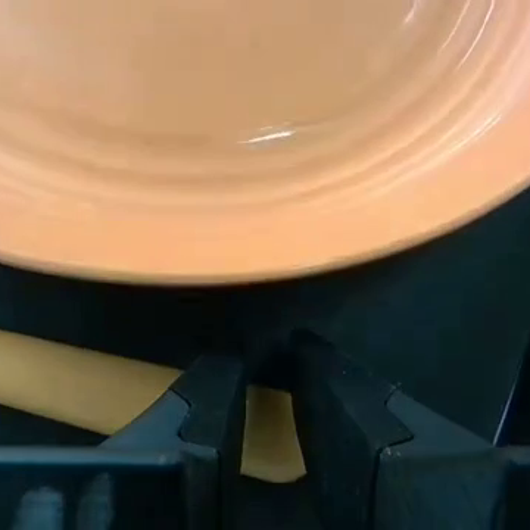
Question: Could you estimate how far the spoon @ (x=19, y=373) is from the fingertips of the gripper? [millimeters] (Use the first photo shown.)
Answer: approximately 56mm

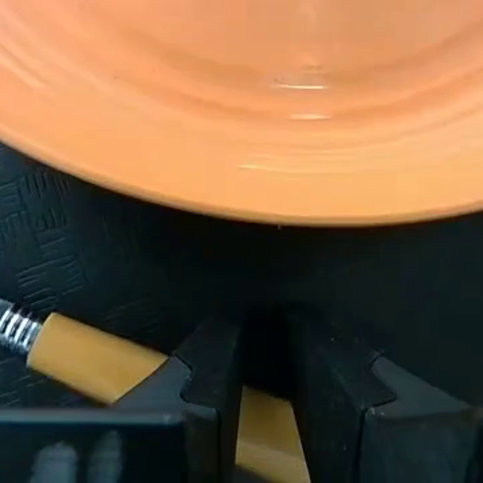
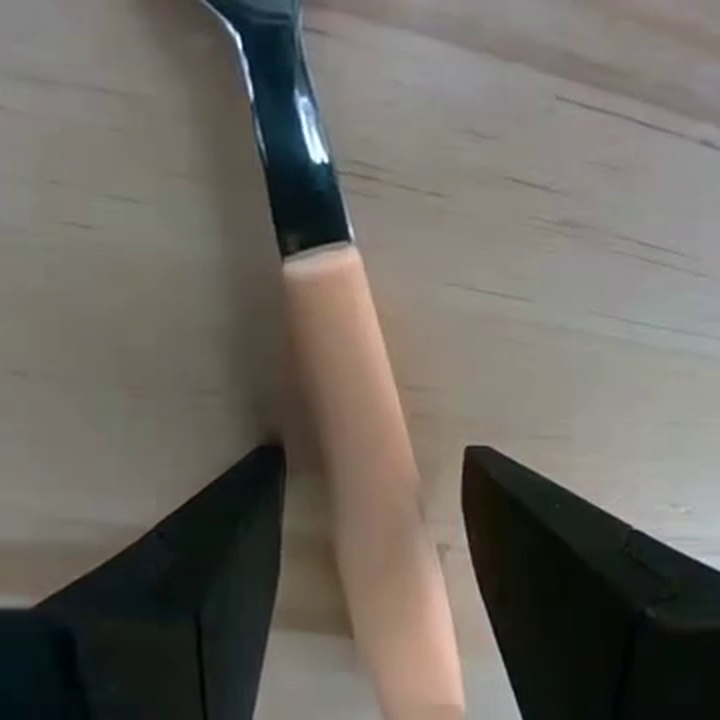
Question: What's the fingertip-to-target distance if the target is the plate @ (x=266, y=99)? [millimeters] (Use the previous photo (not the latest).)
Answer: approximately 55mm

